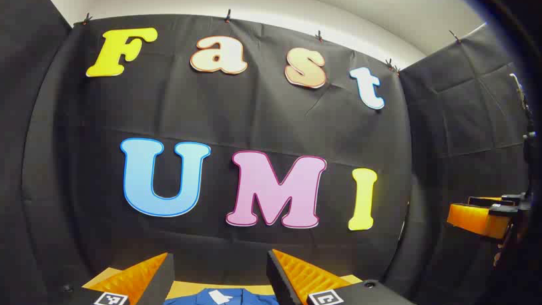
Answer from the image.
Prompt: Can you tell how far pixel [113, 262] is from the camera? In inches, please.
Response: approx. 22.8 inches

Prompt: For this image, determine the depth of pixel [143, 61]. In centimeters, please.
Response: approx. 69.5 centimeters

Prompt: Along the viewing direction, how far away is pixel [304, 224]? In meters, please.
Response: approx. 0.800 meters

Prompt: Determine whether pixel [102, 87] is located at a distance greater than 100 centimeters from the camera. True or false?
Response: false

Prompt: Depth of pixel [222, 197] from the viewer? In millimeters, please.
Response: approx. 728 millimeters

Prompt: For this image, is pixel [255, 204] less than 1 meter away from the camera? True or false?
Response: true

